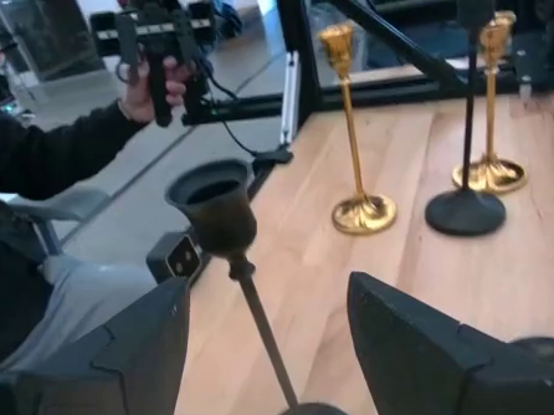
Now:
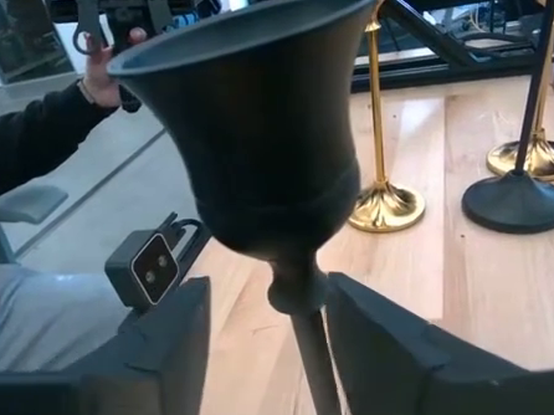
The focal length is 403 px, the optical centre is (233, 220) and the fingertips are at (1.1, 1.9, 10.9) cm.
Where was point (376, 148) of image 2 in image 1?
[355, 165]
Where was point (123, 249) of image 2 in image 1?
[159, 246]
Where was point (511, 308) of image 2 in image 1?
[444, 295]
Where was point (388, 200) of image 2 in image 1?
[366, 208]
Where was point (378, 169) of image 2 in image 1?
[357, 183]
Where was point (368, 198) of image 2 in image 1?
[352, 205]
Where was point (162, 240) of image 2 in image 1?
[188, 239]
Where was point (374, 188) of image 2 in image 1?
[355, 198]
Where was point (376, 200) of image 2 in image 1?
[358, 208]
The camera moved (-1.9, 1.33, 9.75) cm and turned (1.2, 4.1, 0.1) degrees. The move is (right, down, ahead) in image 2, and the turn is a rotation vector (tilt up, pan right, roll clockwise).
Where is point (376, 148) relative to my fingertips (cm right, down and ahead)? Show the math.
In image 1: (355, 165)
Lens distortion: small
With the camera's turn undone = (355, 165) rotated by (-1.2, -4.1, -0.1) degrees = (324, 174)
Disparity in x = 324 − 376 = -52 px
Pixels from centre = 324 − 233 = 91 px
Depth = (focal length × move right − pixels from centre × move ahead) ÷ disparity = (403 × (-1.9) − 91 × 9.75) ÷ (-52) = (-765.7 − 887.25) ÷ (-52) = -1652.95 ÷ (-52) = 31.8 cm
Right of the camera ≈ 11.4 cm
Down from the camera ≈ -5.7 cm
Offset = (right, down, depth) − fingertips = (11.4, -5.7, 31.8) − (1.1, 1.9, 10.9) = (10.3, -7.6, 20.9) cm
Between the fingers? no
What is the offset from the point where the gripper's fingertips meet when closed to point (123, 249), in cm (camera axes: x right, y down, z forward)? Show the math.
In image 1: (159, 246)
Lens distortion: small
With the camera's turn undone = (159, 246) rotated by (-1.2, -4.1, -0.1) degrees = (129, 255)
Disparity in x = 129 − 123 = 6 px, too small to triangulate
Depth by eye ≈ 30.3 cm
Right of the camera = (x − centre x) × depth ÷ focal length = (123 − 233) × 30.3 ÷ 403 = -8.3 cm
Down from the camera = (y − centre y) × depth ÷ focal length = (249 − 220) × 30.3 ÷ 403 = 2.2 cm
Offset = (right, down, depth) − fingertips = (-8.3, 2.2, 30.3) − (1.1, 1.9, 10.9) = (-9.4, 0.3, 19.4) cm
Between the fingers? no
